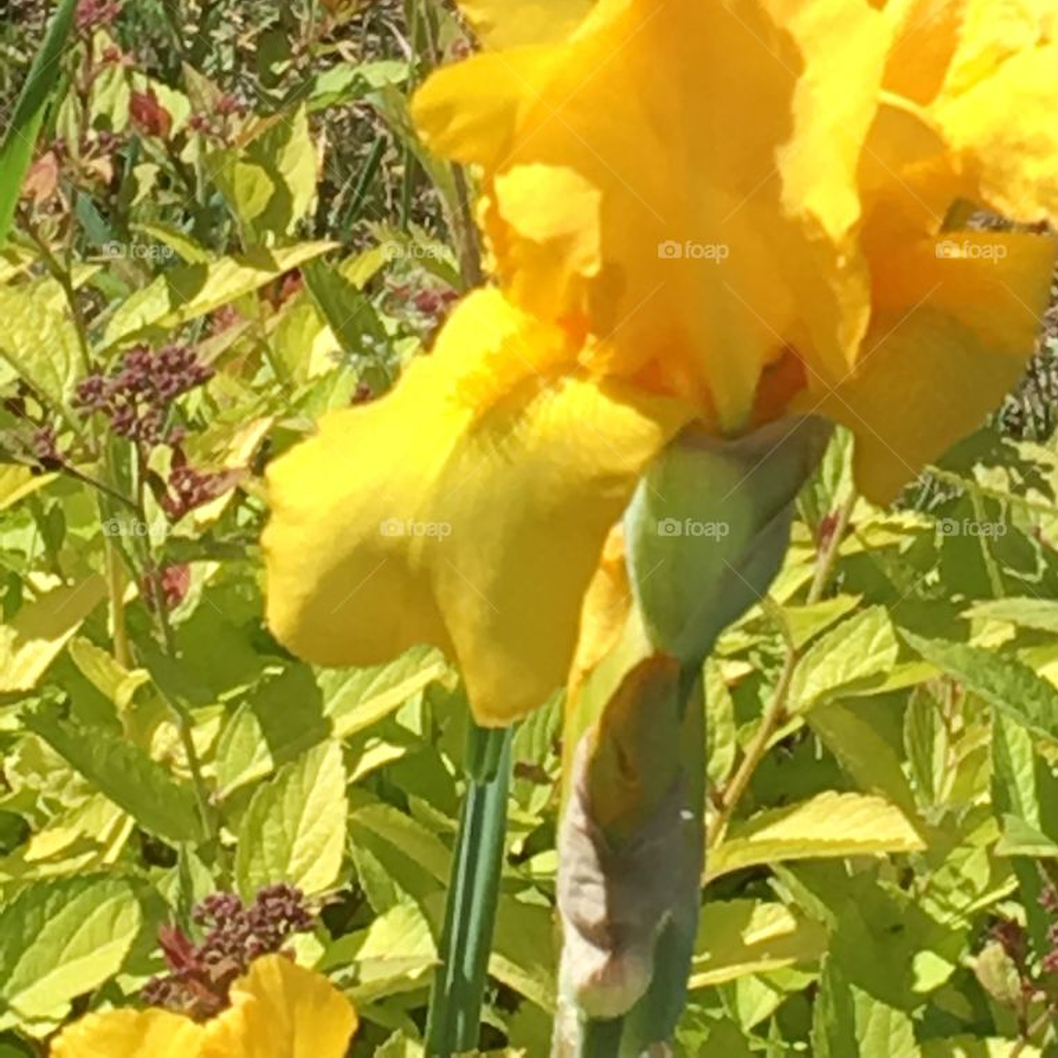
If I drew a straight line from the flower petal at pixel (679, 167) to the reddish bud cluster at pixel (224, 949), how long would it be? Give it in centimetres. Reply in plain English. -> Straight-line distance, the flower petal at pixel (679, 167) to the reddish bud cluster at pixel (224, 949): 15.2 cm.
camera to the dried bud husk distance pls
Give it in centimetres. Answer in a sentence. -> The photo places the dried bud husk at a depth of 42.1 cm.
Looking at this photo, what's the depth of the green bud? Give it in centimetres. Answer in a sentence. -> Seen from the camera, the green bud lies at a depth of 40.6 cm.
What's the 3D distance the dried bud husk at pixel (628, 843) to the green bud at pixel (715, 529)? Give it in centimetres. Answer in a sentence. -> In the real scene, the dried bud husk at pixel (628, 843) and the green bud at pixel (715, 529) are separated by 4.3 cm, point to point.
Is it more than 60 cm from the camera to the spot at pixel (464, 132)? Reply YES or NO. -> NO
